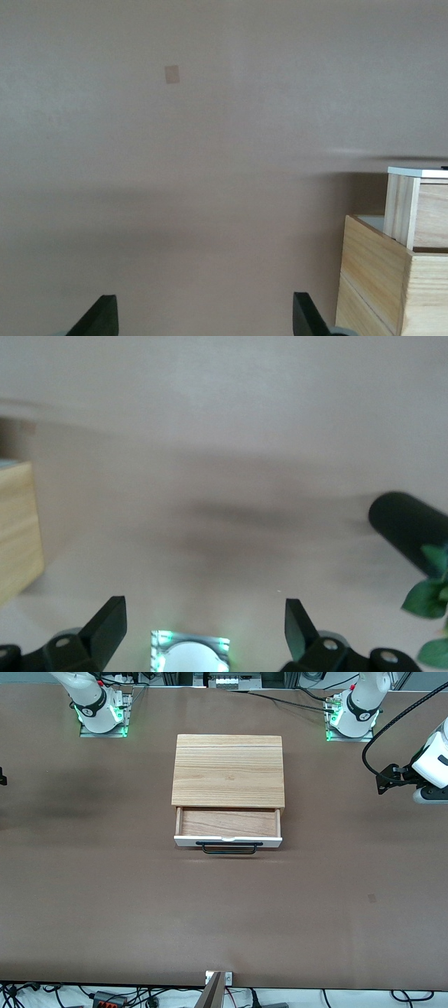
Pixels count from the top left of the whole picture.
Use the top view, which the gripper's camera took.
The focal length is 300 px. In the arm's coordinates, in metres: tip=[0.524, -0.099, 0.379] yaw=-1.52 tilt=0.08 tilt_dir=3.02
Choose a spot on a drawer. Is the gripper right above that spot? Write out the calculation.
Drawer: at (430, 207)
Spot straight below the gripper: (222, 185)
Gap right in the image ~ 0.301 m
Gap up in the image ~ -0.018 m
Image right, in the arm's axes = (cos(yaw), sin(yaw)) = (cos(-1.52), sin(-1.52)) = (0.051, -0.999)
Image up, in the arm's axes = (-sin(yaw), cos(yaw)) = (0.999, 0.051)
Move = gap right * image right + gap up * image up = 0.301 * (0.051, -0.999) + (-0.018) * (0.999, 0.051) = (-0.003, -0.302) m
Goal = tip + move = (0.524, -0.099) + (-0.003, -0.302) = (0.521, -0.401) m
Length of the move = sqrt((-0.003)**2 + (-0.302)**2) = 0.302 m
Lined up (within 0.02 m)? 0.302 >= 0.02, so no
